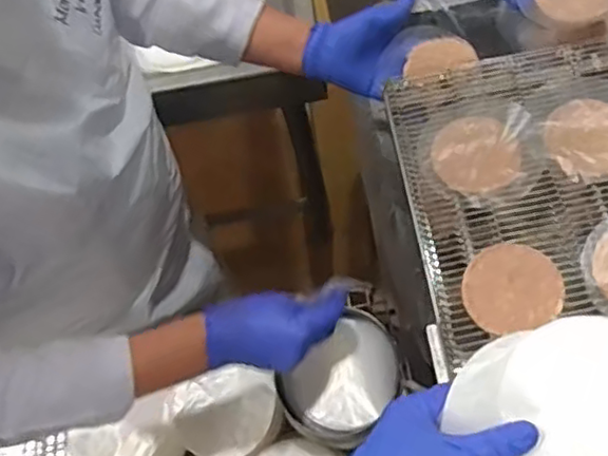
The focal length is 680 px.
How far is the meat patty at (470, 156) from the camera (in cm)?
66.8
